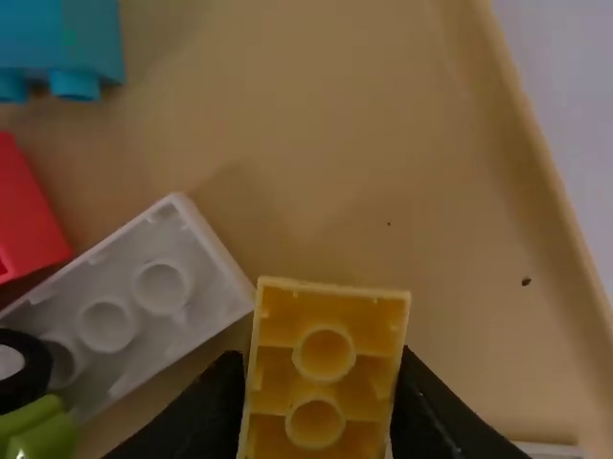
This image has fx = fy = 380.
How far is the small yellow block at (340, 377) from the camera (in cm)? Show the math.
Physical size ≈ 3.1 cm
Edge pixels: (248, 367), (395, 383)
Size in the image = √((395 − 248)² + (383 − 367)²) = 148 px
Depth = focal length × physical size / size in the image = 380 × 3.1 / 148 = 8.0 cm
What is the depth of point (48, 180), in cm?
9.5
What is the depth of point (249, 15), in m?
0.089
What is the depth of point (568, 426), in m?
0.109
